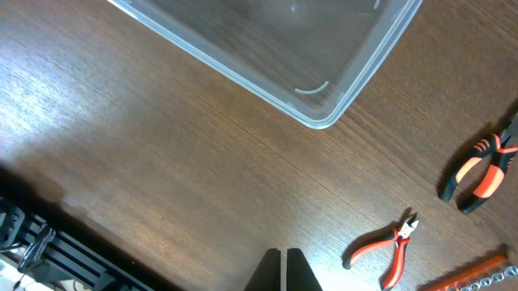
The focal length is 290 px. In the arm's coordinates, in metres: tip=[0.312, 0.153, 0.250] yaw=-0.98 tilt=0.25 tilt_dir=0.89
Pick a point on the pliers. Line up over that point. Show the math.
Pliers: at (399, 236)
Going straight down, the gripper lands at: (296, 145)
Offset right in the picture ≈ 0.129 m
Offset up in the picture ≈ -0.111 m
Picture right, in the arm's axes = (cos(yaw), sin(yaw)) = (cos(-0.98), sin(-0.98)) = (0.557, -0.830)
Picture up, in the arm's axes = (-sin(yaw), cos(yaw)) = (0.830, 0.557)
Move = offset right × picture right + offset up × picture up = 0.129 × (0.557, -0.830) + (-0.111) × (0.830, 0.557) = (-0.020, -0.169) m
Goal = tip + move = (0.312, 0.153) + (-0.020, -0.169) = (0.292, -0.016) m
Length of the move = √((-0.020)² + (-0.169)²) = 0.170 m
Already lined up (within 0.02 m)? 0.170 ≥ 0.02, so no
